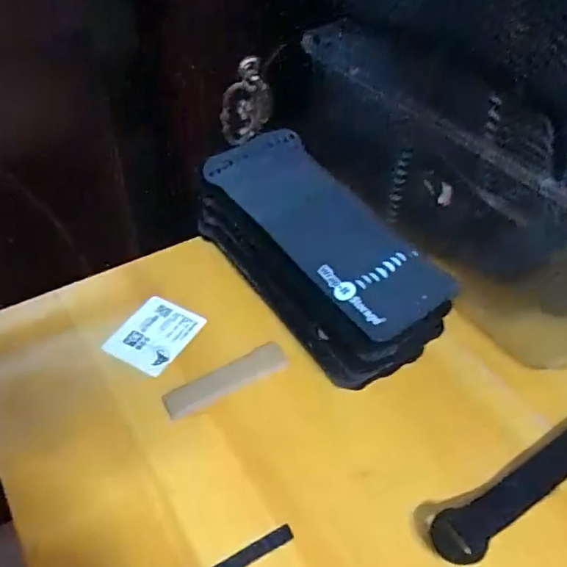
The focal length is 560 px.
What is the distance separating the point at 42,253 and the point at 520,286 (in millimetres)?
409

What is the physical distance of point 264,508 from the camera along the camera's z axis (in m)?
0.316

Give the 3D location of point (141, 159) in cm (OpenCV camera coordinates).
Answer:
(-12.8, -11.1, 50.4)

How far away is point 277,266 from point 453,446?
16.1 centimetres

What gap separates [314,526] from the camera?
0.310 m

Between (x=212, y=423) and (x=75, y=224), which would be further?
(x=75, y=224)

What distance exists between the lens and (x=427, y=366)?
383mm

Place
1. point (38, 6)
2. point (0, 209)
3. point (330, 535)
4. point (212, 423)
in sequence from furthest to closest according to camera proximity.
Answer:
1. point (0, 209)
2. point (38, 6)
3. point (212, 423)
4. point (330, 535)

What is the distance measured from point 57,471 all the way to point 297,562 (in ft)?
0.478

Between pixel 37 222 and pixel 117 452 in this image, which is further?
pixel 37 222

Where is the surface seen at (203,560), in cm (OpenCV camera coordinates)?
(-4.2, 14.6, 29.5)

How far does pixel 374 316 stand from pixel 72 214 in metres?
0.303

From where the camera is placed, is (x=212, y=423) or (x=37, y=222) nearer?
(x=212, y=423)

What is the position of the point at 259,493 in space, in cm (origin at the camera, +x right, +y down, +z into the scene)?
(-1.4, 12.1, 32.2)

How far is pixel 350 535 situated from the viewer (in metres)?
0.308

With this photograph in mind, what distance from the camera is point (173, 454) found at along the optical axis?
336 mm

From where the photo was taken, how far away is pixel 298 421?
13.97 inches

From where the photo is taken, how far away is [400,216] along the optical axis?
1.470 feet

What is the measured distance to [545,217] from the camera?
1.336ft

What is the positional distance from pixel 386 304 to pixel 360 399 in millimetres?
72

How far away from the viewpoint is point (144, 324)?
1.345 ft

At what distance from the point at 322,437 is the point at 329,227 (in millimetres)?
176

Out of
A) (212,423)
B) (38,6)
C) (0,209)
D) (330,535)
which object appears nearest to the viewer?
(330,535)
